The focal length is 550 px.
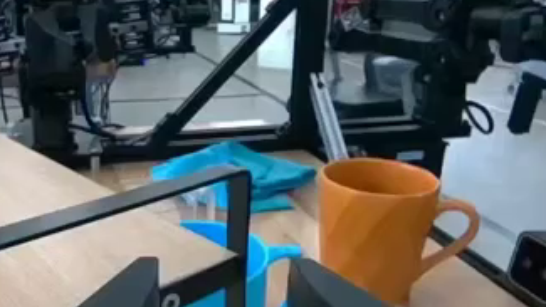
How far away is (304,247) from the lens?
0.534 metres

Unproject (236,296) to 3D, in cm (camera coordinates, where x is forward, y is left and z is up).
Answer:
(20.7, 1.5, -5.5)

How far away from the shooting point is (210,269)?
0.192m

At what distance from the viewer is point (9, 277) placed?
0.565 feet

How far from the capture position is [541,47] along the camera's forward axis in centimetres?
72.6

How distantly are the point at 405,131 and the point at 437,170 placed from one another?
0.086 m

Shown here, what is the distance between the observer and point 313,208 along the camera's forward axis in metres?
0.628

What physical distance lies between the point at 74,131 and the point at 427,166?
1.809 feet

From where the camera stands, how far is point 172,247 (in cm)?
20.4

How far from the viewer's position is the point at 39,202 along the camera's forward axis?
0.237 meters

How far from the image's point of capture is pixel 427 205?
0.424m

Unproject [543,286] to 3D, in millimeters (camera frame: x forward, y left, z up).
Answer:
(443, -202, -102)

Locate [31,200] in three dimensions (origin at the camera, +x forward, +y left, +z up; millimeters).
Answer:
(238, 112, -21)

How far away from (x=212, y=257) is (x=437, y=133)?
76.9cm

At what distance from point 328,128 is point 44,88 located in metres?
0.393

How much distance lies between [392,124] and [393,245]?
1.703ft

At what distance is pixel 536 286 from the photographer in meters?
0.449
